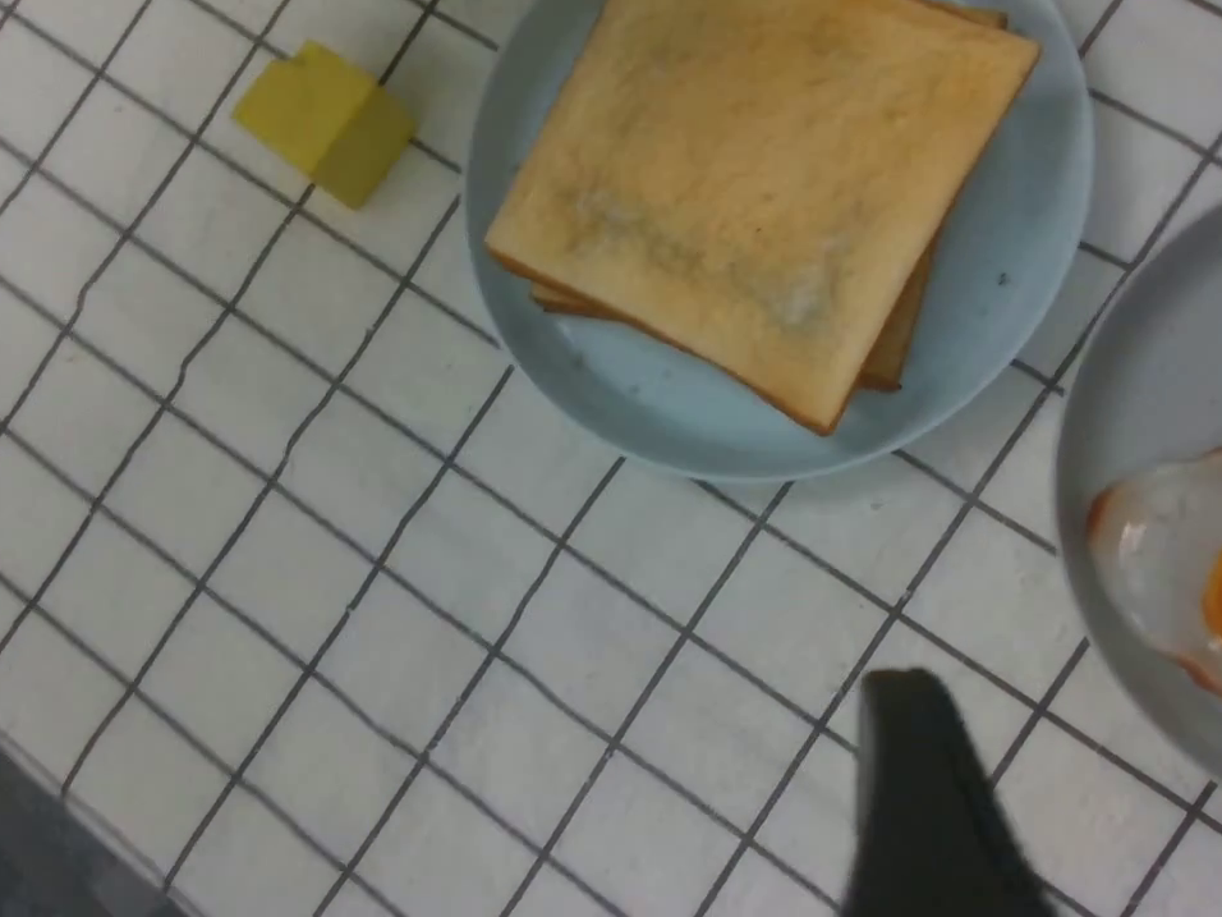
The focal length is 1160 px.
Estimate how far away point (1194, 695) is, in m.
0.32
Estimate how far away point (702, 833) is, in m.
0.35
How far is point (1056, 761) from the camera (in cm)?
33.1
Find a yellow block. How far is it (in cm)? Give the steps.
Position in the image: (315, 109)
Opposite edges: (291, 165), (364, 70)
Apparent size = sqrt((364 - 291)^2 + (165 - 70)^2) = 120 px
Physical size: about 3.7 cm
Distance = focal length * physical size / apparent size = 1160 * 3.7 / 120 = 35.8 cm
